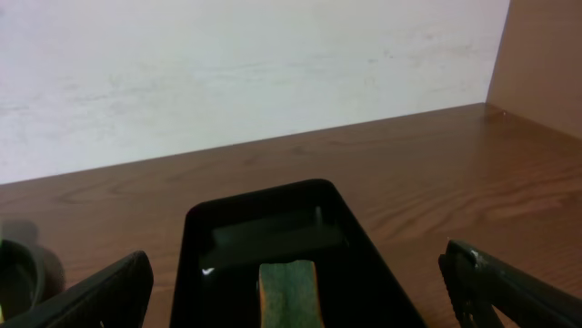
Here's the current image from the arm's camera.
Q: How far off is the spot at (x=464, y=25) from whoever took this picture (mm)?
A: 593
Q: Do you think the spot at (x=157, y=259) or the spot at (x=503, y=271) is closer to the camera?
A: spot at (x=503, y=271)
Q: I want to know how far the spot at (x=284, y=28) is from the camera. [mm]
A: 536
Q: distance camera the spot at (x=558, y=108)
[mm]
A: 535
